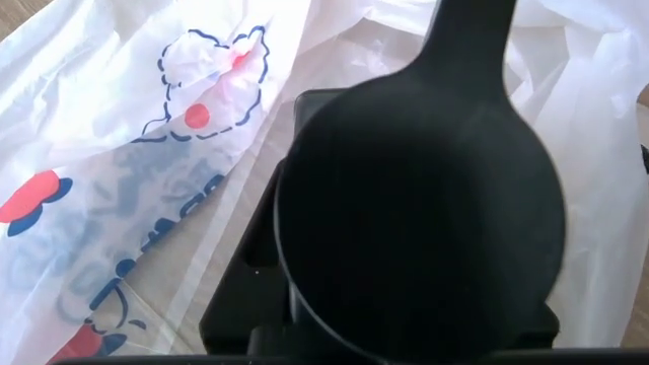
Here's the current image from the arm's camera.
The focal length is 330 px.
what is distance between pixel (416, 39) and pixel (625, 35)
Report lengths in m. About 0.109 m.
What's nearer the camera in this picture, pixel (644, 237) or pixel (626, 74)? Pixel (644, 237).
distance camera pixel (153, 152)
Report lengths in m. About 0.177 m.
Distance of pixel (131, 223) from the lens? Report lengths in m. About 0.171 m.
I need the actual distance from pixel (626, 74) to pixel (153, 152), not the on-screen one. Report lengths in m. About 0.256 m.
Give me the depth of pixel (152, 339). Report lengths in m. About 0.163 m.
